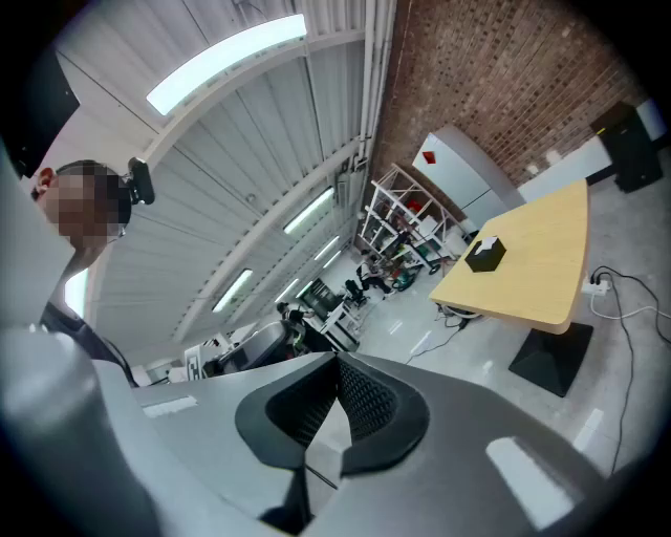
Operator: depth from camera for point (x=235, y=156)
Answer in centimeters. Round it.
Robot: 136 cm or so.
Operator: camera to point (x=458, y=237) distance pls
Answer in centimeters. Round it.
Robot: Maybe 212 cm.
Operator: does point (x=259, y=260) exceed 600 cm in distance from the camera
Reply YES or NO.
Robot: NO
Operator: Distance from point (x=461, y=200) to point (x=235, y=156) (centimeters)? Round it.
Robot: Approximately 264 cm.
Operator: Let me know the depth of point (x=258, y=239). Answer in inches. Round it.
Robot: Its depth is about 104 in.
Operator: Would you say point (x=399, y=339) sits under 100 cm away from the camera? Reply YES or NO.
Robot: NO
